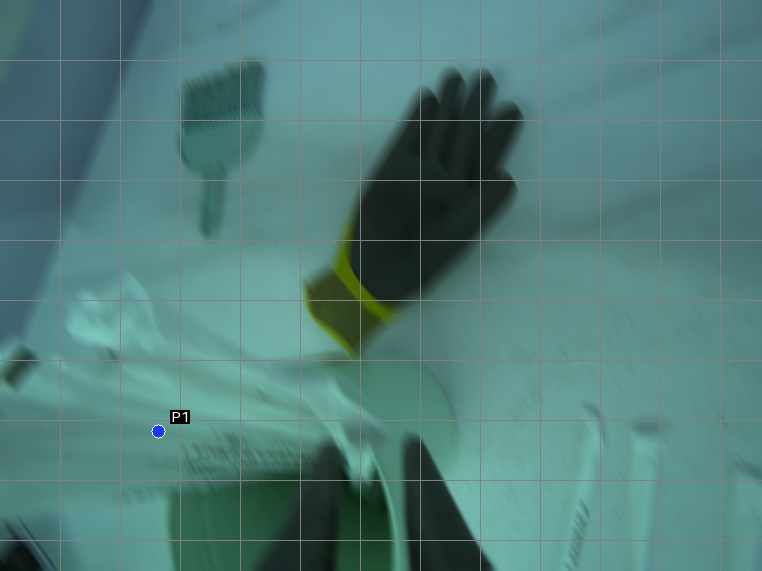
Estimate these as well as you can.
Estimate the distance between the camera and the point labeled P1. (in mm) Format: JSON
{"value_mm": 120}
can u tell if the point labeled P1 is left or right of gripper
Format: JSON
{"value": "left"}
